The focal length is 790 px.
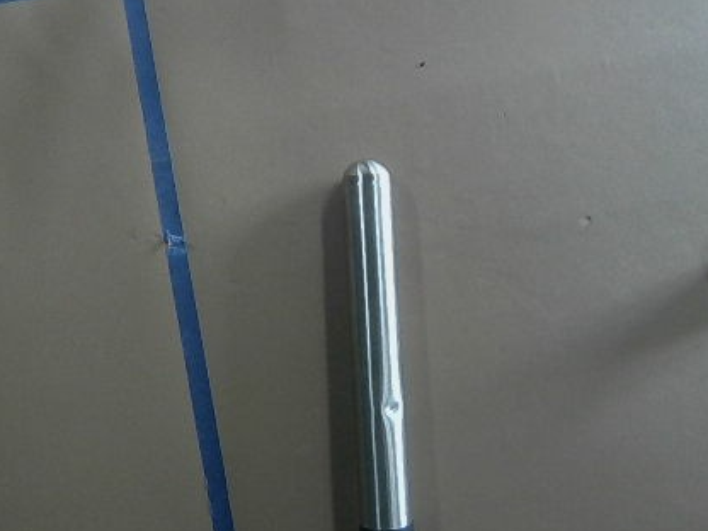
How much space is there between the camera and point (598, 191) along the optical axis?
1.327ft

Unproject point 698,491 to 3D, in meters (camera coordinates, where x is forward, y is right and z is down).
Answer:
(0.410, 0.175, 0.114)

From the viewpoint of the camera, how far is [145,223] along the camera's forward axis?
1.264 ft

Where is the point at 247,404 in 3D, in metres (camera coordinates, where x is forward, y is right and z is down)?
(0.391, -0.052, 0.068)

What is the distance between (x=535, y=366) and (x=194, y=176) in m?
0.195

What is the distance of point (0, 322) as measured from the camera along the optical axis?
38.0 centimetres

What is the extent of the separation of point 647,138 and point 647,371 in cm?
11.9

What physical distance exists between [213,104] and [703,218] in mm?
257

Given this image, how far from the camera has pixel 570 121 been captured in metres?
0.403

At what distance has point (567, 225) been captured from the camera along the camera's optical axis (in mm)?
403

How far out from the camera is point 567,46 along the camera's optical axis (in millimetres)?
403

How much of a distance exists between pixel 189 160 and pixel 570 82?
19.8 centimetres

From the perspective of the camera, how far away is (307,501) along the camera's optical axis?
39.3 cm

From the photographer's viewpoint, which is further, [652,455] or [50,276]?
[652,455]

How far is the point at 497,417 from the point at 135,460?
17.8 centimetres

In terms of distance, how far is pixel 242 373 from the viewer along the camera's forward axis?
390 millimetres

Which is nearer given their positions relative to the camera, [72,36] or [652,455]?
[72,36]

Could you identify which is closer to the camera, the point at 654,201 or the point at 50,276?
the point at 50,276

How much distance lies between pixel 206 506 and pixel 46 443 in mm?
82

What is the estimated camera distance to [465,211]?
1.310ft

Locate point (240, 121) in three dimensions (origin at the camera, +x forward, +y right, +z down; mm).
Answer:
(389, -56, -71)
